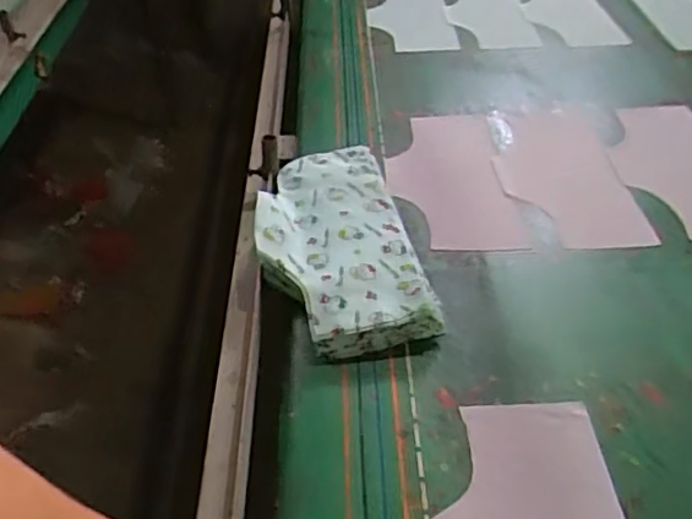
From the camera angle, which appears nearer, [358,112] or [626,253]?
[626,253]

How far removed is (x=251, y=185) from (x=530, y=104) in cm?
44.1

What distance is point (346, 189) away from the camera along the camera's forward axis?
84.5 centimetres

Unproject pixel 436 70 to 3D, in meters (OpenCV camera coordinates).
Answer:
(0.147, -0.307, 1.120)

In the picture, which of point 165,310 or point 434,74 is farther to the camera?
point 165,310

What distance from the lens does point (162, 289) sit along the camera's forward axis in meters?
2.157

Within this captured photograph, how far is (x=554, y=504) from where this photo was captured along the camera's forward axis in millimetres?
553

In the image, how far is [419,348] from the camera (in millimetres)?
686

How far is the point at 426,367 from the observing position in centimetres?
67.1

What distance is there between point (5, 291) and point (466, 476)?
1.863 meters

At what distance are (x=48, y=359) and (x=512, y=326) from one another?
150.3cm

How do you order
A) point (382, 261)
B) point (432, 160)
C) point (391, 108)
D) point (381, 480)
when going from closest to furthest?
point (381, 480) → point (382, 261) → point (432, 160) → point (391, 108)

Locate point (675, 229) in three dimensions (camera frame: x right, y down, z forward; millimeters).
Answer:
(382, -35, 801)

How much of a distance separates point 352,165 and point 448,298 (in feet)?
0.775

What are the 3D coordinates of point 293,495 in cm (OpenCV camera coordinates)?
(-4.5, 20.0, 58.5)

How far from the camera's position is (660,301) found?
706 millimetres

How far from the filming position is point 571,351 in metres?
0.660

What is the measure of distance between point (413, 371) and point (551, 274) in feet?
0.647

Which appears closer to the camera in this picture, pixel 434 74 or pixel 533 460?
pixel 533 460

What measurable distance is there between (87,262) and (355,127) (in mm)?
1408

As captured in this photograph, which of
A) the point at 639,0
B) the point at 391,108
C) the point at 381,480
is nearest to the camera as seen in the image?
the point at 381,480

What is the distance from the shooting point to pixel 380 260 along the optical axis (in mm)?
745

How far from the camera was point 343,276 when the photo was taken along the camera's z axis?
0.722 meters
